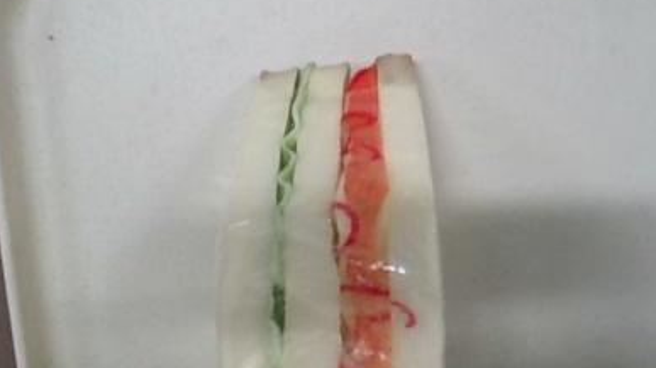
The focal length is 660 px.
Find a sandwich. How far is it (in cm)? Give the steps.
Pixel: (331, 331)
Edges: (221, 354), (443, 350)
Size in the image = sqrt((443 - 221)**2 + (354 - 350)**2) = 222 px
True size ~ 4.7 cm
Depth = focal length * true size / size in the image = 660 * 4.7 / 222 = 14.0 cm
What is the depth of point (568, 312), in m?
0.21
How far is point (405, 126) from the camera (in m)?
0.16
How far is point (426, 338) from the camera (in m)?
0.14
